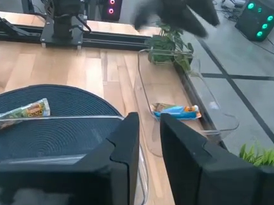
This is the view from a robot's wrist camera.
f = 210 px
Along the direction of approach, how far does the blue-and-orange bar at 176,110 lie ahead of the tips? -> Approximately 36.6 cm.
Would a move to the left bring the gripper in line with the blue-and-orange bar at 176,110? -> No.
